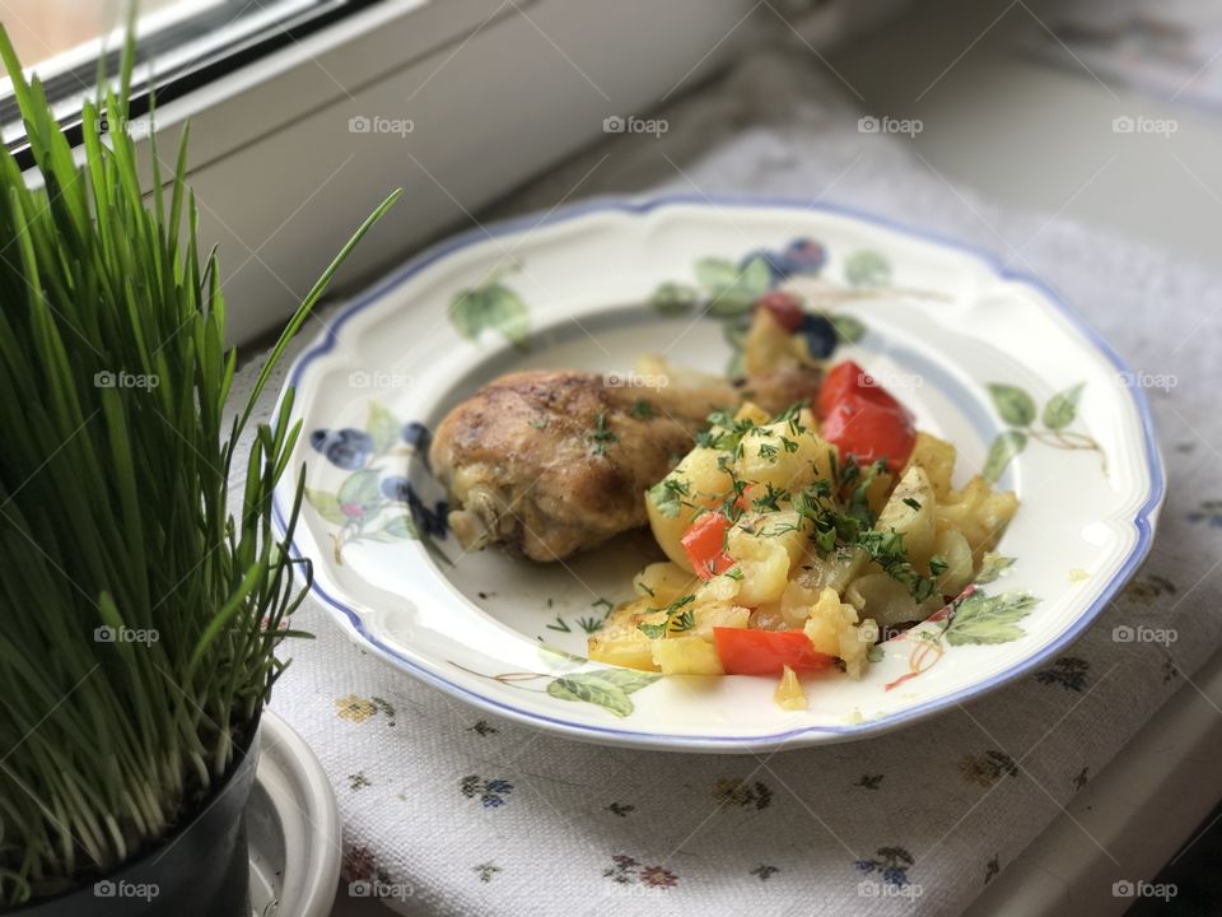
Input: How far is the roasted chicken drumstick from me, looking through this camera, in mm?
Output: 556
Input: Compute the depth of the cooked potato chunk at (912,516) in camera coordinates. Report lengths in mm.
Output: 535
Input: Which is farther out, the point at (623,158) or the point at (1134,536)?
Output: point at (623,158)
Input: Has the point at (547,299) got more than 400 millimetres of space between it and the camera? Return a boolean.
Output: true
